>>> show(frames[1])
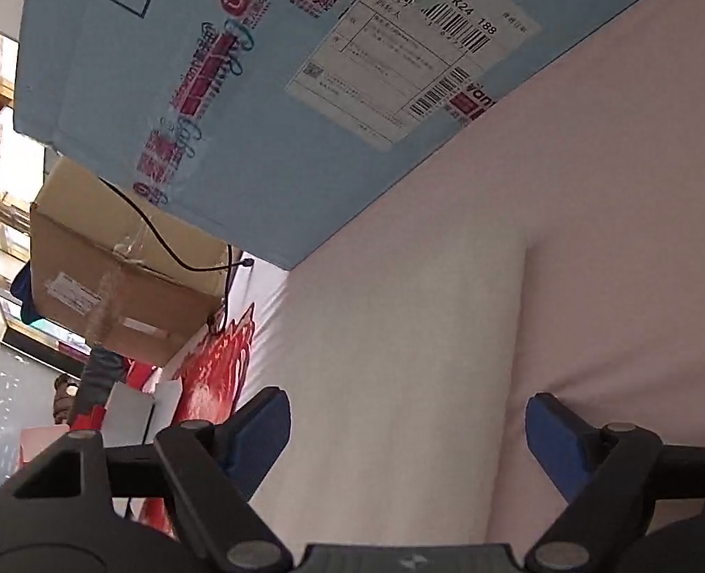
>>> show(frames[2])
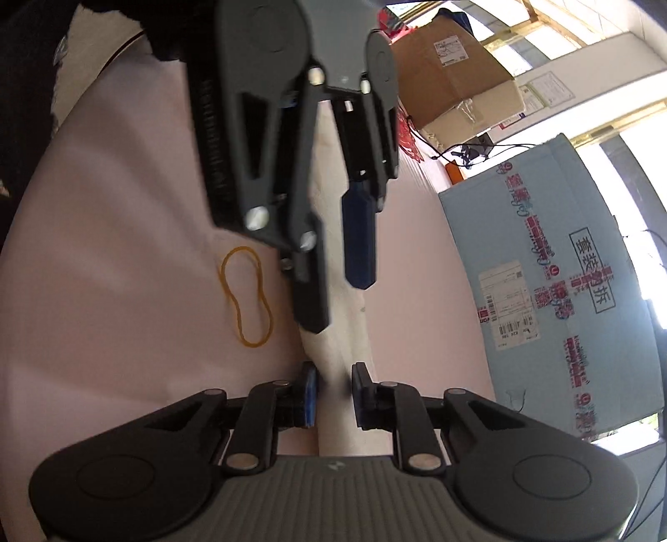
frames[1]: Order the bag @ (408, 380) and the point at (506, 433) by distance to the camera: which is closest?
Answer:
The point at (506, 433)
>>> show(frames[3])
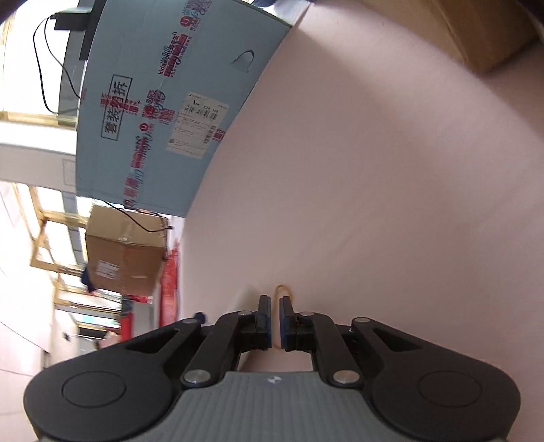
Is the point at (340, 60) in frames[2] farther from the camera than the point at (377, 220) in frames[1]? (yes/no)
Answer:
No
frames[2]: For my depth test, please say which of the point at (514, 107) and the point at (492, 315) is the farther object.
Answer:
The point at (514, 107)
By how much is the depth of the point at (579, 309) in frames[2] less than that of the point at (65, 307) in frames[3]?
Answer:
3197 mm
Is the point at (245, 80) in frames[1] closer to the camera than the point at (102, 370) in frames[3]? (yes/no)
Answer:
No
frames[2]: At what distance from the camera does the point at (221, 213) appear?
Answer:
Approximately 83 mm
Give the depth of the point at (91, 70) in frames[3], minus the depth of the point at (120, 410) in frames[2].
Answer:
159 mm
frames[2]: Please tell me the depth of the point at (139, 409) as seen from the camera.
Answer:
Approximately 97 mm
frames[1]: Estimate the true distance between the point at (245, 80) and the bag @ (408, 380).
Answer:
Approximately 191 mm
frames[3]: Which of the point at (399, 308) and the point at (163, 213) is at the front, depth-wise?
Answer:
The point at (399, 308)
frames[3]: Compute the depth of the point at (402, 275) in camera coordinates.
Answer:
Approximately 116 mm
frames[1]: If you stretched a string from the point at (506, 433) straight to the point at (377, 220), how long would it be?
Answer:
Approximately 191 mm
